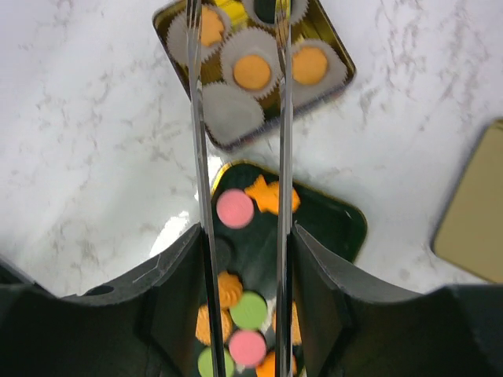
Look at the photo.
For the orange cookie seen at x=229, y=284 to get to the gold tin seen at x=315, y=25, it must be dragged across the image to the right.
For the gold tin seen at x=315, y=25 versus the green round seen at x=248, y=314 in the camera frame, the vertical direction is up.
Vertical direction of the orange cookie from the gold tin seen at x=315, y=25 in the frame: down
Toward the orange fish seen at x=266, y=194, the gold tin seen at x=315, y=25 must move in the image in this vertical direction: down.
